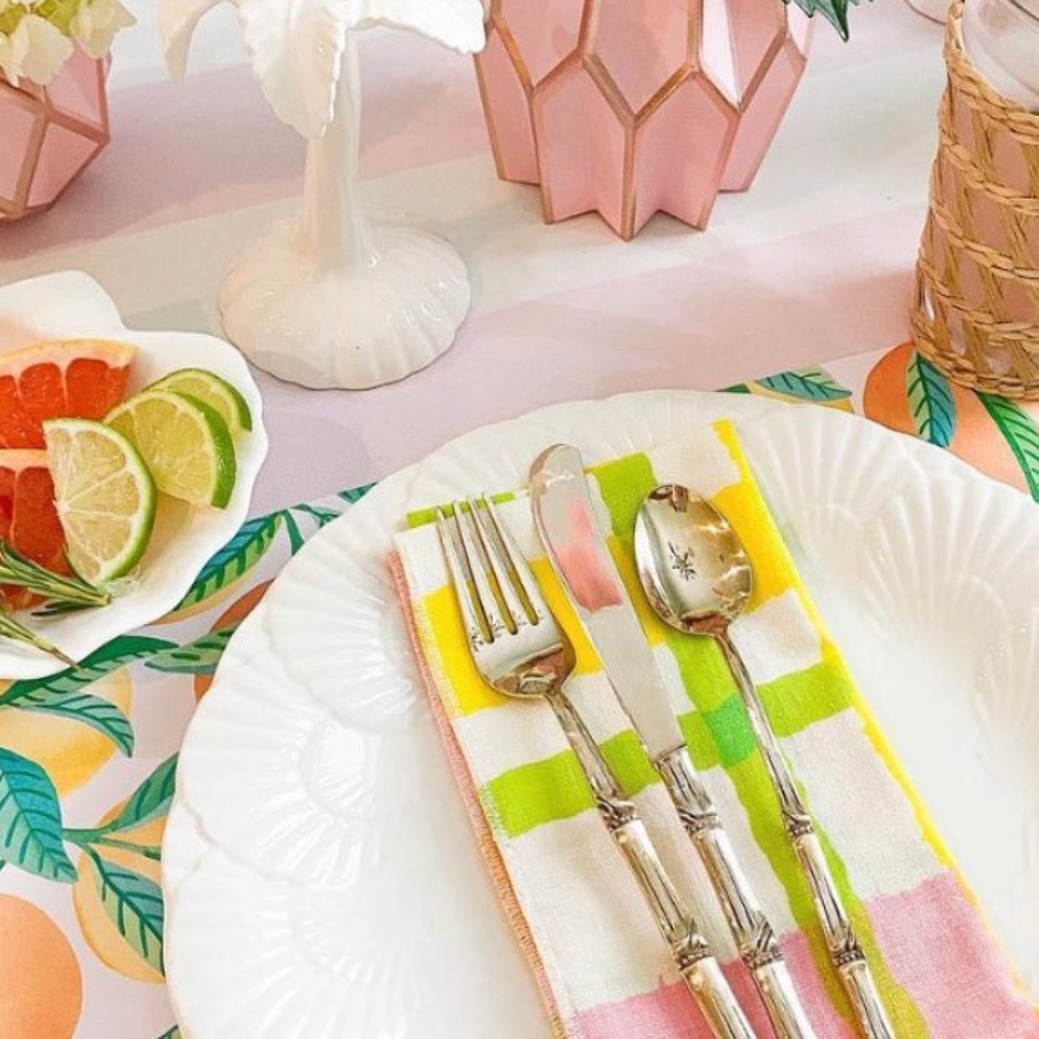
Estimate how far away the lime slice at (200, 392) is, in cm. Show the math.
Endpoints: (159, 379), (253, 429)
Physical span ≈ 4.5 cm
Span in pixels = √((253 - 159)² + (429 - 379)²) = 106 px
Focal length ≈ 1590 px
Distance from the camera = focal length × physical span / span in pixels = 1590 × 4.5 / 106 = 67.5 cm
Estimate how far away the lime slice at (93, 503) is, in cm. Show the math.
Endpoints: (78, 419), (108, 587)
Physical span ≈ 7.0 cm
Span in pixels = √((108 - 78)² + (587 - 419)²) = 171 px
Distance from the camera = focal length × physical span / span in pixels = 1590 × 7.0 / 171 = 65.1 cm
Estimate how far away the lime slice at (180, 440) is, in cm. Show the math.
Endpoints: (142, 391), (226, 506)
Physical span ≈ 6.0 cm
Span in pixels = √((226 - 142)² + (506 - 391)²) = 142 px
Distance from the camera = focal length × physical span / span in pixels = 1590 × 6.0 / 142 = 67.2 cm
